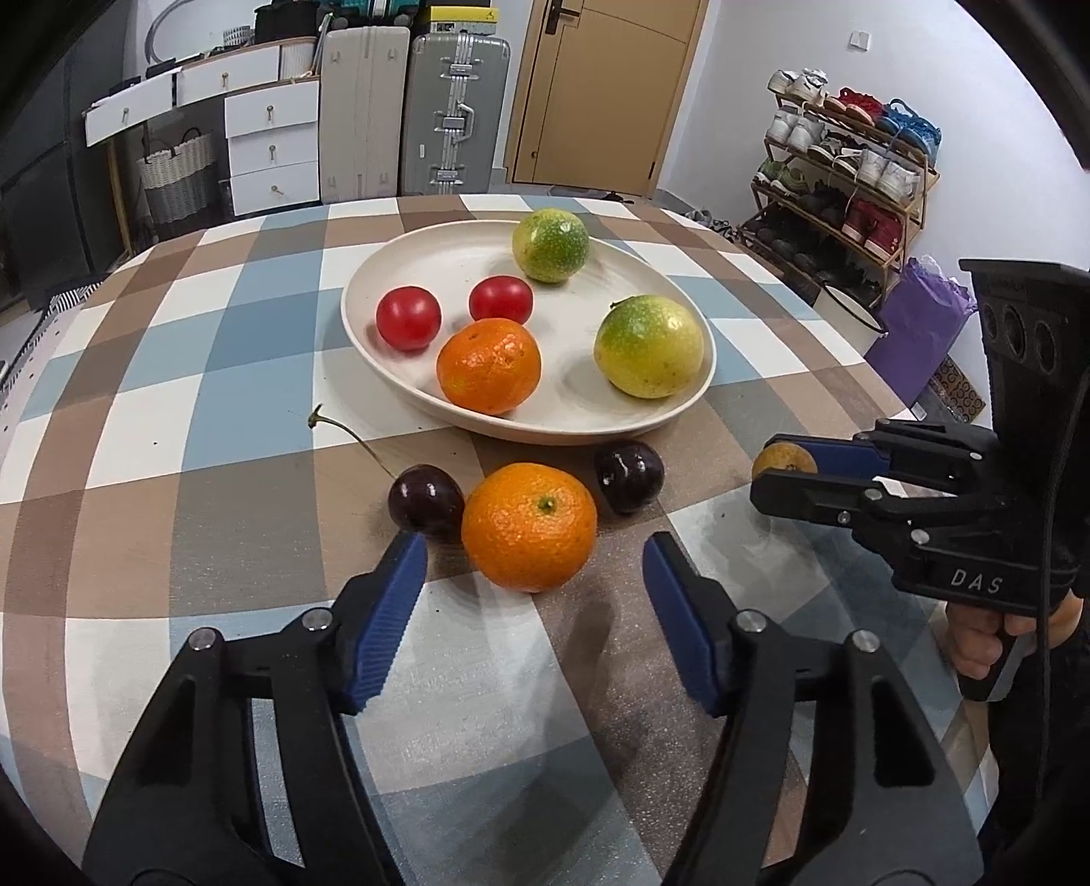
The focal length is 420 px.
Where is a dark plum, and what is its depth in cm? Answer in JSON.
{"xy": [629, 476], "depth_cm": 20.3}
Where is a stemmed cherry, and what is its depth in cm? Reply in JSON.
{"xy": [426, 499], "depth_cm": 17.3}
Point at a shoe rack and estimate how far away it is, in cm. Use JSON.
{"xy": [845, 178], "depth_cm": 124.8}
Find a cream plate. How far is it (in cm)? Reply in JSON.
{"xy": [437, 266], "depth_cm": 33.5}
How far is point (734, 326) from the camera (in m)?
0.39
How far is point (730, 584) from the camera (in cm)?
19.6
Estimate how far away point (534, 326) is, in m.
0.31
